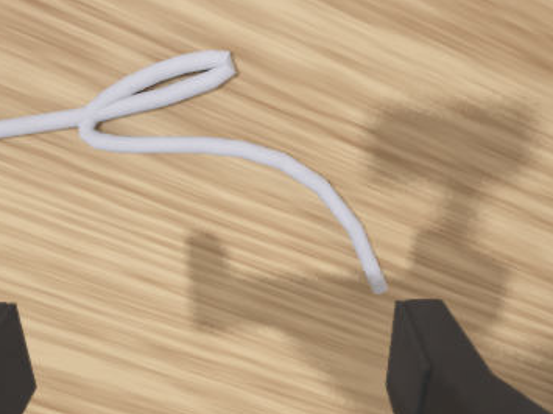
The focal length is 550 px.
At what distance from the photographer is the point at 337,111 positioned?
0.207 meters

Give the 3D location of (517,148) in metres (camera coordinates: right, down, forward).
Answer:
(0.093, -0.022, 0.216)

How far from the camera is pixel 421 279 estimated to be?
9.21 inches

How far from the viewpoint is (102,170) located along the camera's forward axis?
0.210 meters

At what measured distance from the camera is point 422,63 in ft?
0.665

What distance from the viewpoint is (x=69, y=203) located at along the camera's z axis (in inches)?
8.42

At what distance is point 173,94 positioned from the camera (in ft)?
0.640

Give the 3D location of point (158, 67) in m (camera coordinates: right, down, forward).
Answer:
(-0.041, -0.048, 0.192)

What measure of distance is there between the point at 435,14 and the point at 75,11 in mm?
125

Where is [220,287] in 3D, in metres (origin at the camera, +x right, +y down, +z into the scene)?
(-0.024, 0.034, 0.230)

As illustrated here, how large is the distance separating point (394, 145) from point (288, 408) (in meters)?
0.132

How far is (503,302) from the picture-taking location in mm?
240

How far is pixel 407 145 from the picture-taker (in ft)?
0.699

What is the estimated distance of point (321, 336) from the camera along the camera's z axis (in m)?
0.242
